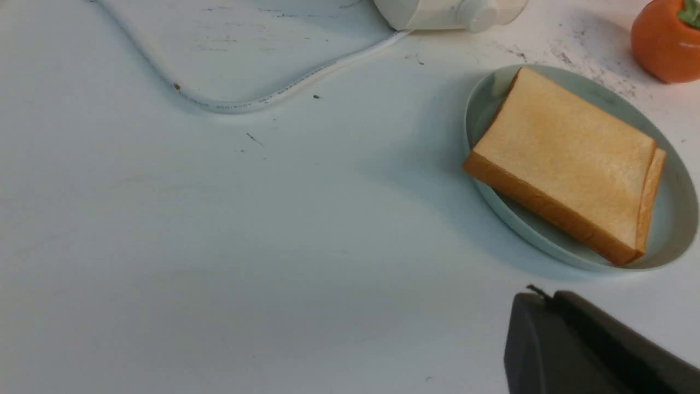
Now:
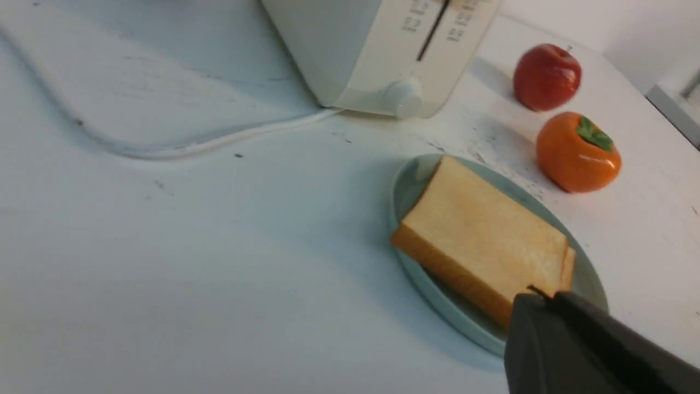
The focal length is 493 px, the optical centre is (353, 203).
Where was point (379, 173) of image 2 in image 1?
[453, 94]
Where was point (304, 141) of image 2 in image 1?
[378, 71]
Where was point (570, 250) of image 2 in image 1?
[658, 152]
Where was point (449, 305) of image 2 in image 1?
[524, 223]
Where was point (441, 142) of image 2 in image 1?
[522, 47]
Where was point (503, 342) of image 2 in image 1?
[577, 255]
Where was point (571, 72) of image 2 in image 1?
out of view
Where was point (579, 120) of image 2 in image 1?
[683, 3]
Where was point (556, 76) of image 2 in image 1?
out of view
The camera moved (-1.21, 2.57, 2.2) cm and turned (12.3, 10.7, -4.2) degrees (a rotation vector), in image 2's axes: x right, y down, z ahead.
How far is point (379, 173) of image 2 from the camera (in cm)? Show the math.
Match in image 1: (453, 94)
Lens distortion: small
Corrected for the turn = (453, 94) rotated by (-12.3, -10.7, 4.2) degrees = (362, 207)
Shift in y = 207 - 173 = 34 px
Pixels from centre = 207 - 203 = 4 px
Depth = (focal length * move down - pixels from centre * move ahead) / shift = (493 * 2.57 - 4 * 2.2) / 34 = (1267.01 - 8.8) / 34 = 1258.21 / 34 = 37.0 cm
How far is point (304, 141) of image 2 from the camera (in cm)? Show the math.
Match in image 1: (378, 71)
Lens distortion: small
Corrected for the turn = (378, 71) rotated by (-12.3, -10.7, 4.2) degrees = (291, 178)
Shift in y = 178 - 141 = 37 px
Pixels from centre = 178 - 203 = -25 px
Depth = (focal length * move down - pixels from centre * move ahead) / shift = (493 * 2.57 - (-25) * 2.2) / 37 = (1267.01 - (-55)) / 37 = 1322.01 / 37 = 35.7 cm
